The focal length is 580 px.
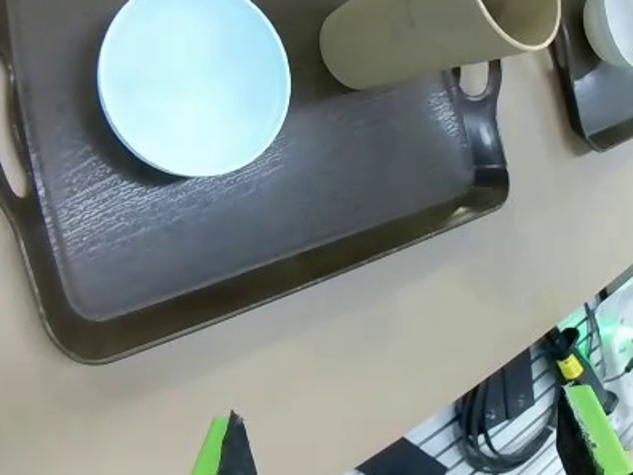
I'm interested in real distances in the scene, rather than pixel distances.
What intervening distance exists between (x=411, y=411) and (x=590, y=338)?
545 mm

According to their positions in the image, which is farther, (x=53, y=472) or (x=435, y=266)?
(x=435, y=266)

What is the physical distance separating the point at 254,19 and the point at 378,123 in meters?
0.158

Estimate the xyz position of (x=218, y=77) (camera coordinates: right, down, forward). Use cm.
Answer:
(-6.3, -10.0, 35.4)

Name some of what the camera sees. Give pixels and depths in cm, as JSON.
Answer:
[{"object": "tan-brown cup", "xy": [430, 11], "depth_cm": 31.9}]

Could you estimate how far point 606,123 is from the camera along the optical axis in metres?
0.704

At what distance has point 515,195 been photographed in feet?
1.960

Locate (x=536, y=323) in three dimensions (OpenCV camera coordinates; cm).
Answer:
(24.9, 10.2, 62.7)

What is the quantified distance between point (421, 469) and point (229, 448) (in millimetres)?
642

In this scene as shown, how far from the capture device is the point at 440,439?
726mm

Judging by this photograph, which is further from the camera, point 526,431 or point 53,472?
point 526,431

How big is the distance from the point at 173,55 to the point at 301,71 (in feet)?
0.390

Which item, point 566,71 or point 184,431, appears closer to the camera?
point 184,431

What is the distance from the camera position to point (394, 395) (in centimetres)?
49.4

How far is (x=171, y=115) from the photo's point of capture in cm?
33.6

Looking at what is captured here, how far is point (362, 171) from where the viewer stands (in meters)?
0.466

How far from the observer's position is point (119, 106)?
31.9cm

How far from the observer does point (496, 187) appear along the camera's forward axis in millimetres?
545
